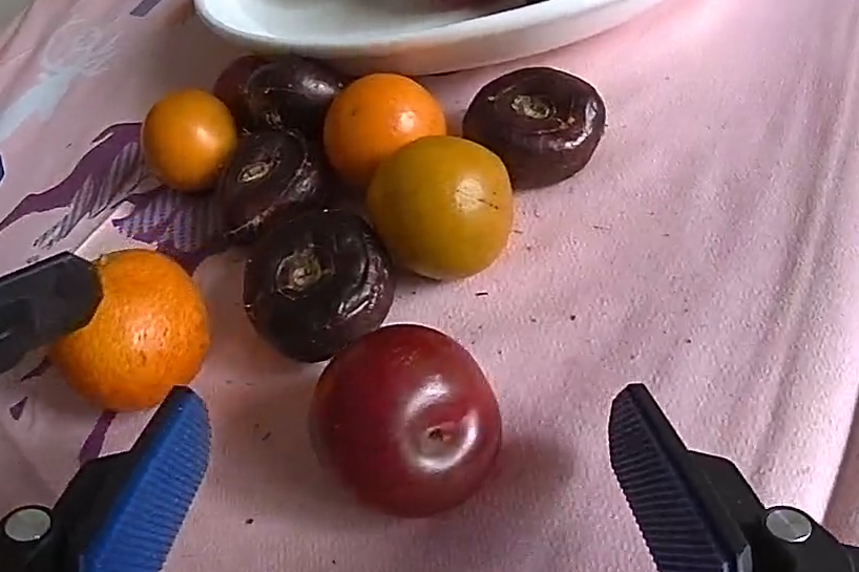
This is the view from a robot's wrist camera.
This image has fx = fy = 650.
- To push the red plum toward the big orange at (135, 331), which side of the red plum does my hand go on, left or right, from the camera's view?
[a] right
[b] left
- [a] right
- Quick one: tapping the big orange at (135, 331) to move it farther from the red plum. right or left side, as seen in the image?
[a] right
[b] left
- [a] right
